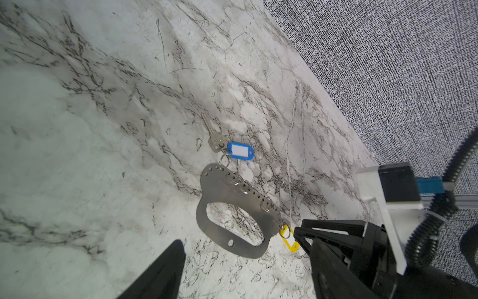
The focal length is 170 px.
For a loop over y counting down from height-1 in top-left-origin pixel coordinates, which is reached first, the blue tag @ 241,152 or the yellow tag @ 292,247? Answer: the yellow tag
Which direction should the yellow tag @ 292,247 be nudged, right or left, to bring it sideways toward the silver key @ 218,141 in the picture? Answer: left
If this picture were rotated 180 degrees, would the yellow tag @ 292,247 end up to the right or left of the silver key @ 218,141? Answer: left
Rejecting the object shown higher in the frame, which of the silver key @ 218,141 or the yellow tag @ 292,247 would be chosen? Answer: the yellow tag
